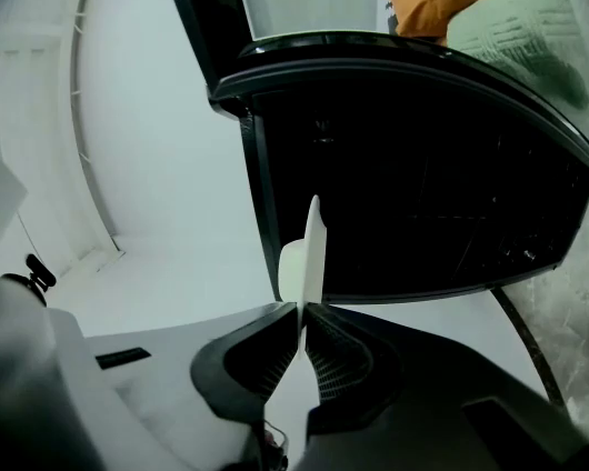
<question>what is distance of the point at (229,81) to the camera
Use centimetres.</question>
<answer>Roughly 10.9cm</answer>
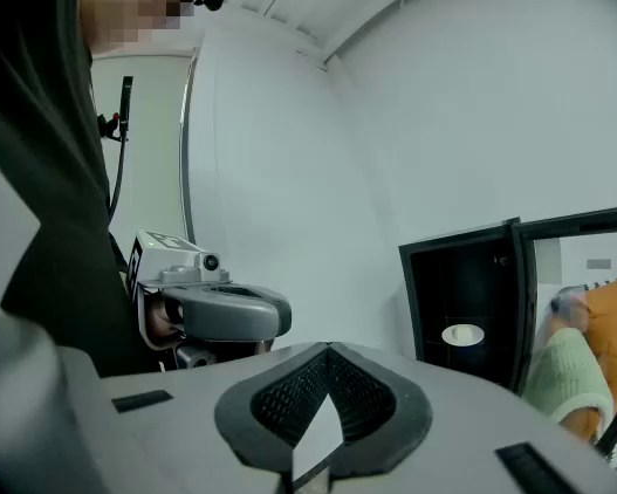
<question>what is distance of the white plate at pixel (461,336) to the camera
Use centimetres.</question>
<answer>Roughly 45.2cm</answer>
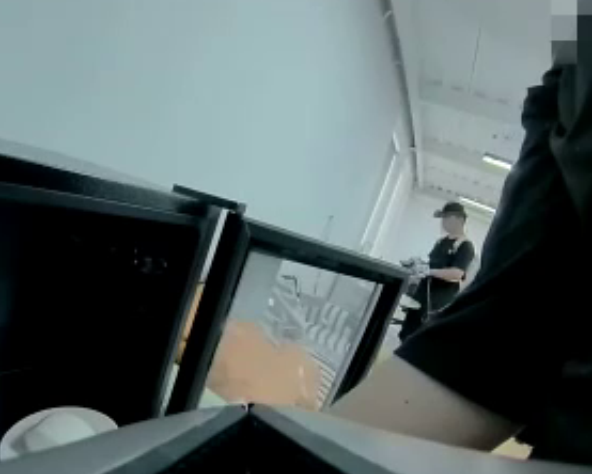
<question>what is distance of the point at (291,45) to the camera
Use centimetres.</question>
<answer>Roughly 143.9cm</answer>
